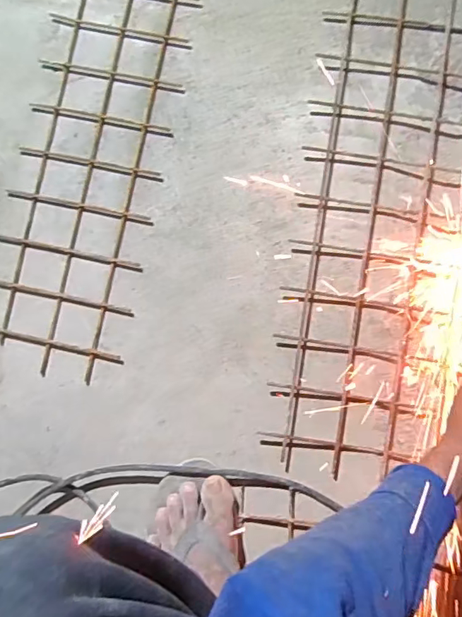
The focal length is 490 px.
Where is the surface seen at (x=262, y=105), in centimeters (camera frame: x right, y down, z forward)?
(3.7, -24.1, 57.5)

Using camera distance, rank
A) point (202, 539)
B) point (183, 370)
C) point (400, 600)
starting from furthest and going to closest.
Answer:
point (183, 370)
point (202, 539)
point (400, 600)

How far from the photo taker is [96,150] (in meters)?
0.586

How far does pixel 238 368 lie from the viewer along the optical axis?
0.576 m

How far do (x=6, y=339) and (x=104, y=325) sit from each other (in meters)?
0.120

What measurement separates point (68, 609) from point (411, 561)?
0.253 meters

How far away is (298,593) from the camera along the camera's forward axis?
30.9 centimetres

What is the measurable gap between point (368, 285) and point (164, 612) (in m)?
0.411

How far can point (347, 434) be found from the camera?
0.566m

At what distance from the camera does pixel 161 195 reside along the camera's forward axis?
582 mm

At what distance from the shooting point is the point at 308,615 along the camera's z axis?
297mm

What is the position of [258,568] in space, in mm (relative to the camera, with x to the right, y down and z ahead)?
(18, 166, 324)

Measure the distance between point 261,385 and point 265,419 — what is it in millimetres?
38

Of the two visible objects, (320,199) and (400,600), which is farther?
(320,199)

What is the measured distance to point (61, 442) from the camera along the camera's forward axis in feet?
1.906

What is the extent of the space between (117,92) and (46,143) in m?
0.106

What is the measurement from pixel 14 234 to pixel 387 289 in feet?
1.462

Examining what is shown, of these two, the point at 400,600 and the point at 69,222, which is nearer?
the point at 400,600

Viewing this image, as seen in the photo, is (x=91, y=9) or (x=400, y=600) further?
(x=91, y=9)

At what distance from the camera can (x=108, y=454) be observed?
0.571 metres

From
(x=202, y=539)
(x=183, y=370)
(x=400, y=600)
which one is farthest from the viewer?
(x=183, y=370)

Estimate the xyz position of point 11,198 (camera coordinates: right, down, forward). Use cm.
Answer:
(-26.7, -13.3, 59.2)

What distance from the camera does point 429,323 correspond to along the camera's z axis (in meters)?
0.563
